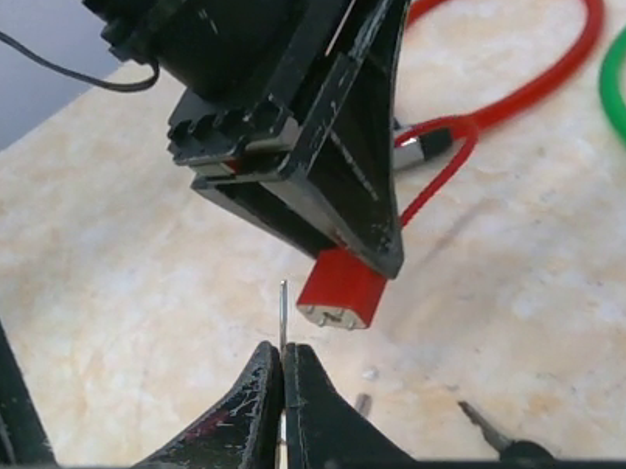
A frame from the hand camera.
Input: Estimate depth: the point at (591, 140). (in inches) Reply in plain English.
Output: In this image, the depth of the point at (591, 140) is roughly 14.5 inches.
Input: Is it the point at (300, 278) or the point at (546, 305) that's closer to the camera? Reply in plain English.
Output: Of the two, the point at (300, 278) and the point at (546, 305), the one nearest the camera is the point at (546, 305).
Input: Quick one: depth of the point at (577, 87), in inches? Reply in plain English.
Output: From the lens, the point at (577, 87) is about 15.9 inches away.
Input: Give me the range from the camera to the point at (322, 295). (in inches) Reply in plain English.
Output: The range from the camera to the point at (322, 295) is 10.3 inches.
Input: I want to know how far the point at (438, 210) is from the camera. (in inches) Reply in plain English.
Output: Looking through the camera, the point at (438, 210) is about 14.7 inches away.
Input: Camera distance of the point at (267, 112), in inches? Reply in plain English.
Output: The z-distance from the camera to the point at (267, 112) is 7.9 inches.
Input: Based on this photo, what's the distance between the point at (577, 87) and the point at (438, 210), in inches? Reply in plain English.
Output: The segment joining the point at (577, 87) and the point at (438, 210) has a length of 5.1 inches.
